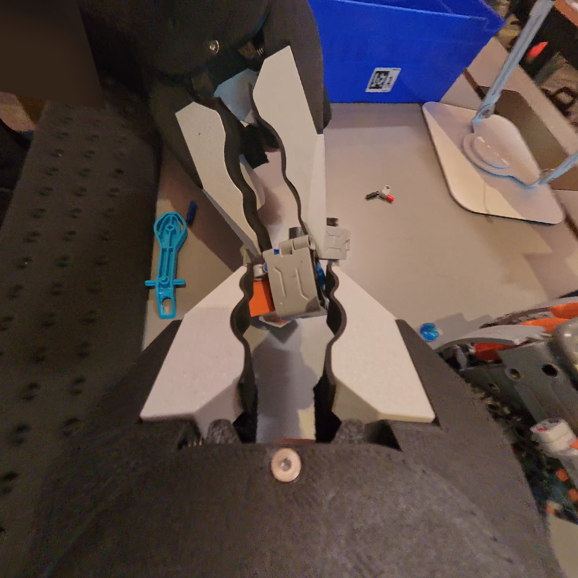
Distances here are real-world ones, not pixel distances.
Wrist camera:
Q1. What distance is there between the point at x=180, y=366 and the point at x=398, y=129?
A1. approx. 426 mm

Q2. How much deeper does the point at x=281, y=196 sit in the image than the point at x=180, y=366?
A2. approx. 197 mm

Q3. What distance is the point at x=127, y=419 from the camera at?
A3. approx. 61 mm

